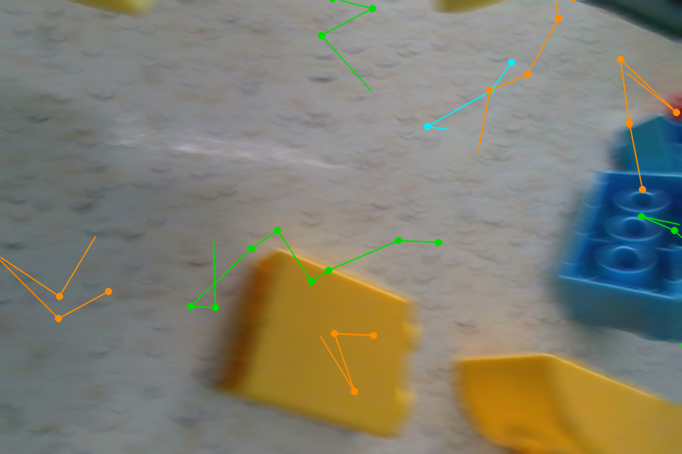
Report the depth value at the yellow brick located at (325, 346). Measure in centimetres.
10.2 cm
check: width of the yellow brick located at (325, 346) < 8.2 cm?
yes
